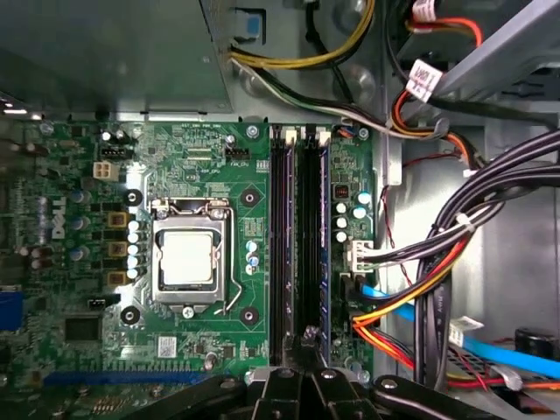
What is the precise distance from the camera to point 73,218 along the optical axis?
0.22 m

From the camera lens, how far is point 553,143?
0.515 feet

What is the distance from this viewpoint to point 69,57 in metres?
0.16

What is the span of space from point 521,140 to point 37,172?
0.29 meters

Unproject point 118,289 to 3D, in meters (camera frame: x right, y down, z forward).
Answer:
(-0.103, 0.048, 0.219)

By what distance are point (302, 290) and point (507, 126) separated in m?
0.15

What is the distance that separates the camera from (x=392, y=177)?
23.4 cm

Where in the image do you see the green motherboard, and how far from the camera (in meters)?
(254, 183), 0.226 meters

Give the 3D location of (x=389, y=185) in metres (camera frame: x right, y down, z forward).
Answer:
(0.075, -0.020, 0.235)

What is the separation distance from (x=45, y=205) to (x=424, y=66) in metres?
0.23

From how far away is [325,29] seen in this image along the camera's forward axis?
24.3cm

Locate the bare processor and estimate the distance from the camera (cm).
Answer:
[188,260], 21.6 cm

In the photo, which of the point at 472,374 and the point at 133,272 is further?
the point at 133,272

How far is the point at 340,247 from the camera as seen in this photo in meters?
0.22

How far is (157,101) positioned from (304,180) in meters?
0.10

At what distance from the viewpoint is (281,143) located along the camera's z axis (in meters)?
0.22

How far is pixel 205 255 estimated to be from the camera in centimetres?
21.7

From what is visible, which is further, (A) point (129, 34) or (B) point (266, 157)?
(B) point (266, 157)

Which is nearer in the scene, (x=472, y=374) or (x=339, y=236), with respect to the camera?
(x=472, y=374)
